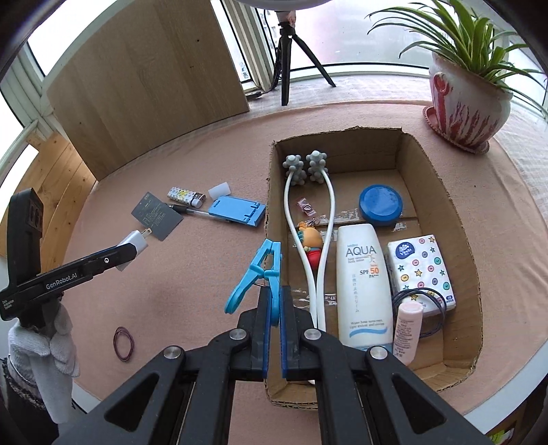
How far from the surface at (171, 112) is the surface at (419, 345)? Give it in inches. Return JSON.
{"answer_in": 23.7}
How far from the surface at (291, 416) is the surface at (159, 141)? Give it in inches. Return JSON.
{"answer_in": 23.8}
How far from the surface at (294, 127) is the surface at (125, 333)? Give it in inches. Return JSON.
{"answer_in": 17.1}
